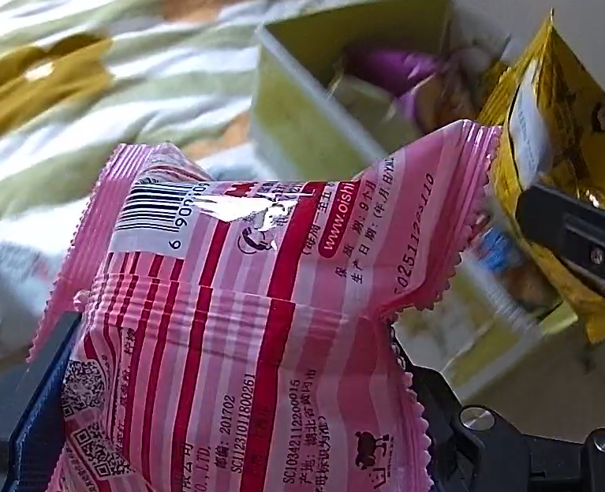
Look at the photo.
<question>Where in the image can you see a pink striped snack bag? Not visible? Then just say "unknown".</question>
<answer>(257, 348)</answer>
<question>Estimate the distance between the camera and point (395, 390).</question>
<answer>about 86 millimetres</answer>
